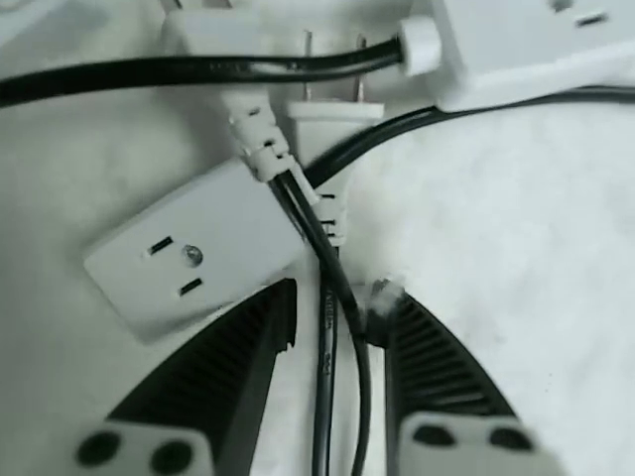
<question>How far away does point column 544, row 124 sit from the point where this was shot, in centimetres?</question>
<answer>12 centimetres.</answer>
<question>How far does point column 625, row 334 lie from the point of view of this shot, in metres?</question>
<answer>0.13 metres.</answer>
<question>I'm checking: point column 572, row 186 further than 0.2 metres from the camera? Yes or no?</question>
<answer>No.</answer>
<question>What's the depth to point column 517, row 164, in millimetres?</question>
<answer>121 millimetres.</answer>
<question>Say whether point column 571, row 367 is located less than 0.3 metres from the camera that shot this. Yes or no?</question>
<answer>Yes.</answer>
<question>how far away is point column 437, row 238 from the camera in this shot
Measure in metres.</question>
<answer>0.13 metres.</answer>
